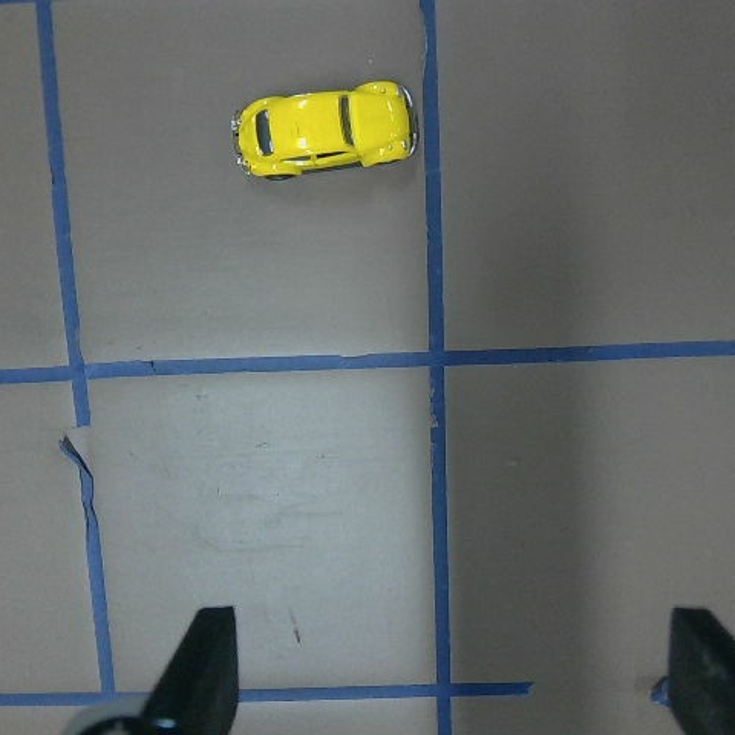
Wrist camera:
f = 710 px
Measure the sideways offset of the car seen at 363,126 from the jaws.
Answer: left: 3.2 cm
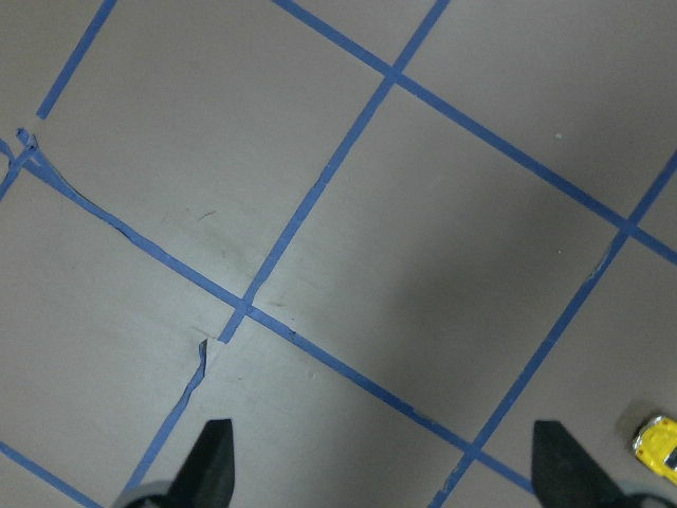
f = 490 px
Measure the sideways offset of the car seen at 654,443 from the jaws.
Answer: right: 24.9 cm
